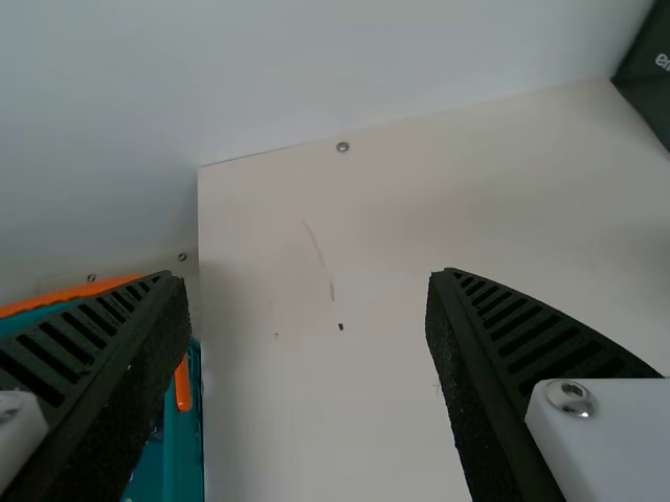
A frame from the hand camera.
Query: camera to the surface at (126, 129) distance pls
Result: Its depth is about 41.3cm.
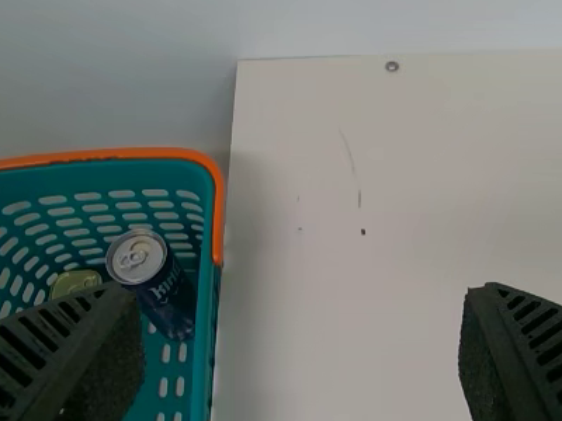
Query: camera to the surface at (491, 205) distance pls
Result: Its depth is about 49.8cm.
